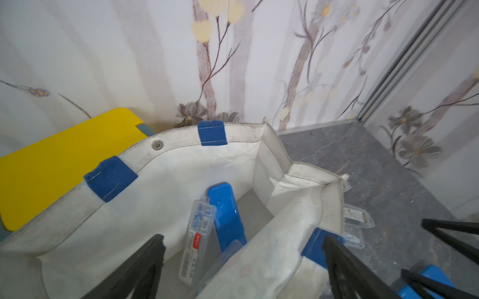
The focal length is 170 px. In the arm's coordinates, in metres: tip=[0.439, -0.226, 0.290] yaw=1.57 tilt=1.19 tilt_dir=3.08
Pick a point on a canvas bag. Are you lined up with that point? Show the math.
Canvas bag: at (62, 253)
Going straight down, the gripper lands at: (226, 274)
Offset right in the image ≈ -0.147 m
Offset up in the image ≈ 0.007 m
Image right, in the arm's axes = (cos(yaw), sin(yaw)) = (cos(1.57), sin(1.57)) = (0.001, 1.000)
Image up, in the arm's axes = (-sin(yaw), cos(yaw)) = (-1.000, 0.001)
Move = offset right × image right + offset up × image up = -0.147 × (0.001, 1.000) + 0.007 × (-1.000, 0.001) = (-0.007, -0.147) m
Goal = tip + move = (0.439, -0.226) + (-0.007, -0.147) = (0.432, -0.373) m
Distance to move = √((-0.007)² + (-0.147)²) = 0.147 m
Lined up (within 0.02 m)? 0.147 ≥ 0.02, so no
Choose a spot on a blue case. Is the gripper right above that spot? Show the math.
Blue case: at (230, 229)
Going straight down, the gripper lands at: (226, 274)
Offset right in the image ≈ 0.009 m
Offset up in the image ≈ 0.069 m
Image right, in the arm's axes = (cos(yaw), sin(yaw)) = (cos(1.57), sin(1.57)) = (0.001, 1.000)
Image up, in the arm's axes = (-sin(yaw), cos(yaw)) = (-1.000, 0.001)
Move = offset right × image right + offset up × image up = 0.009 × (0.001, 1.000) + 0.069 × (-1.000, 0.001) = (-0.069, 0.009) m
Goal = tip + move = (0.439, -0.226) + (-0.069, 0.009) = (0.370, -0.217) m
Distance to move = √((-0.069)² + 0.009²) = 0.070 m
Lined up (within 0.02 m)? 0.070 ≥ 0.02, so no
